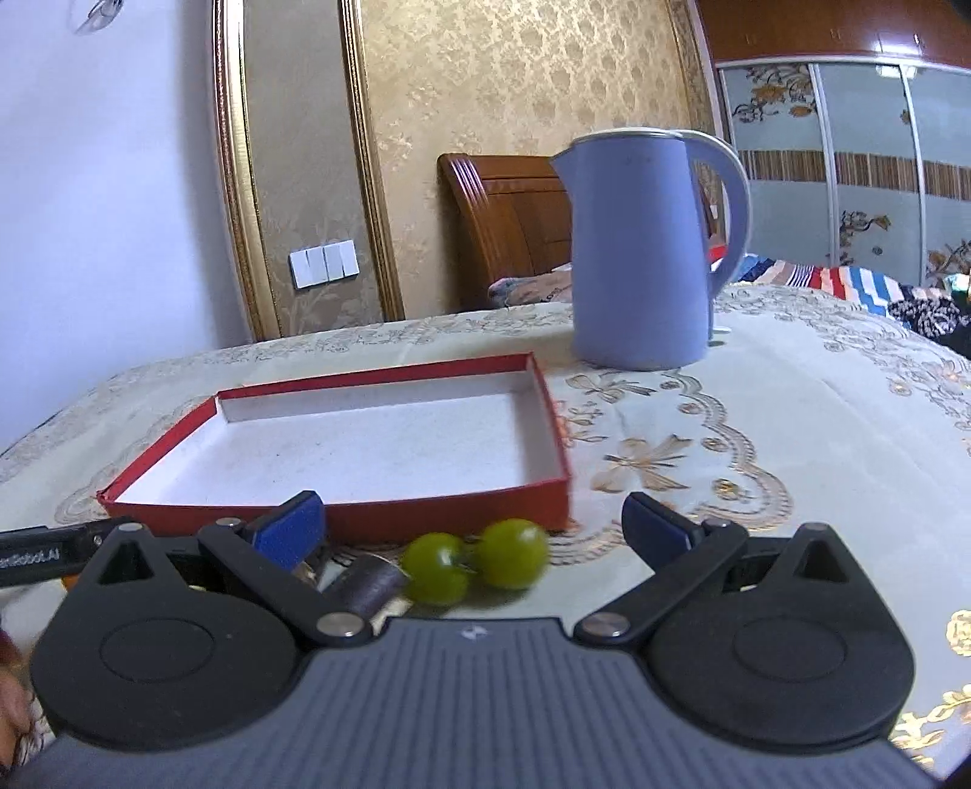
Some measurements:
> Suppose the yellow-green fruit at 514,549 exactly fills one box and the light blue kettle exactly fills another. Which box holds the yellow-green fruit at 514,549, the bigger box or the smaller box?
the smaller box
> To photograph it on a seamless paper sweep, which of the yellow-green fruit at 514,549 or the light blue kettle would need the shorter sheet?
the yellow-green fruit
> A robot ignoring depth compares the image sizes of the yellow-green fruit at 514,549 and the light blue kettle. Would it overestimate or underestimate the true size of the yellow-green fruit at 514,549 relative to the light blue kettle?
overestimate
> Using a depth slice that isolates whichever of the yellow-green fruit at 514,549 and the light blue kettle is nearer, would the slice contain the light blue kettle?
no
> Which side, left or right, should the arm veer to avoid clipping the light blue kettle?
left
